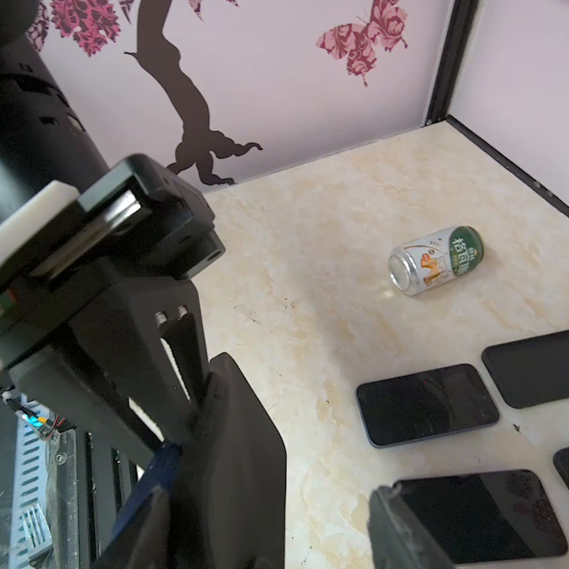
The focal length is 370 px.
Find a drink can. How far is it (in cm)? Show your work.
Position in the image: (430, 261)
Opposite edges: (427, 235), (445, 282)
Size in the image = sqrt((445 - 427)^2 + (282 - 235)^2) = 50 px
Physical size: about 6.3 cm
Distance from the camera = focal length * physical size / size in the image = 370 * 6.3 / 50 = 46.6 cm
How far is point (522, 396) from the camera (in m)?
0.423
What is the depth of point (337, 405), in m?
0.439
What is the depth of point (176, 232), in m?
0.132
